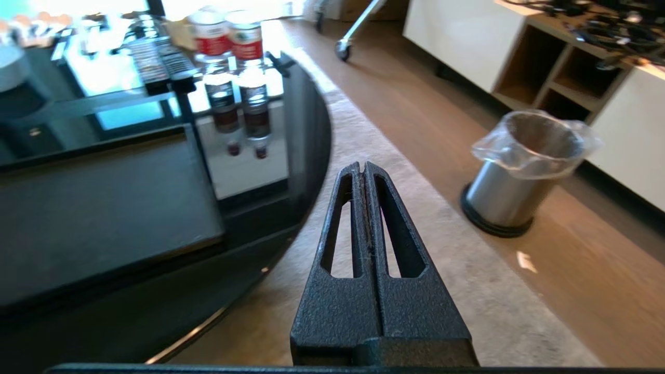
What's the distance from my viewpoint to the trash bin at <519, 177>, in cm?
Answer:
The camera is 77.2 cm from the trash bin at <519, 177>.
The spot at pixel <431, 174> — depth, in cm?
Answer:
Its depth is about 116.7 cm.
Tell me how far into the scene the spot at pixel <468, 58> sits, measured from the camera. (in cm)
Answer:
The camera is 140.1 cm from the spot at pixel <468, 58>.
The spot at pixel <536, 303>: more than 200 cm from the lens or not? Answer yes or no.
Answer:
No
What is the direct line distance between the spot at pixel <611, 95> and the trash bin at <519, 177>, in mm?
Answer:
Around 496 mm.
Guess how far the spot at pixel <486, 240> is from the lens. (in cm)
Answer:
Close to 98.9 cm.
